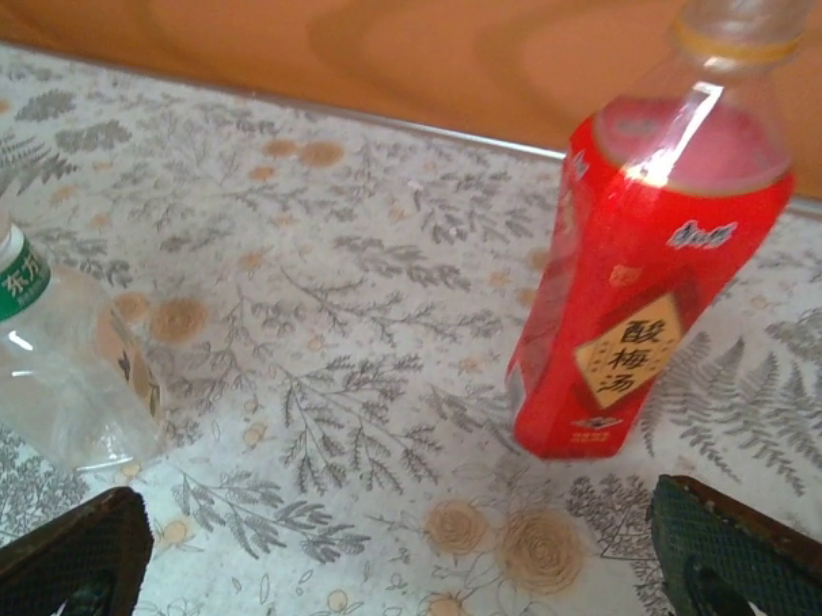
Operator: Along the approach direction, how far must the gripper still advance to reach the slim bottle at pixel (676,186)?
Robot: About 7.9 cm.
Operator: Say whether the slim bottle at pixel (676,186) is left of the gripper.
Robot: No.
